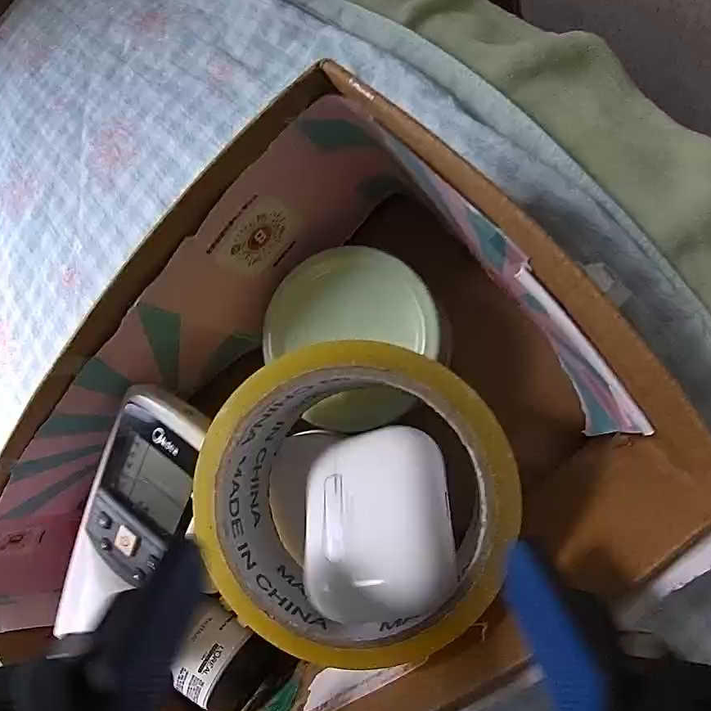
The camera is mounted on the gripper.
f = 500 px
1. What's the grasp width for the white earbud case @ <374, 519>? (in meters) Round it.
Best guess: 0.04 m.
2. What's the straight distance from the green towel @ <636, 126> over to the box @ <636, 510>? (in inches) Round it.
approx 8 in
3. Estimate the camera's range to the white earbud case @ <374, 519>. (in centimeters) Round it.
14 cm, roughly.
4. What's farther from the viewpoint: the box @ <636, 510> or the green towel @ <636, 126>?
The green towel is further away.
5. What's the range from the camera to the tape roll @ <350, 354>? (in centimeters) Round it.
Depth: 14 cm.
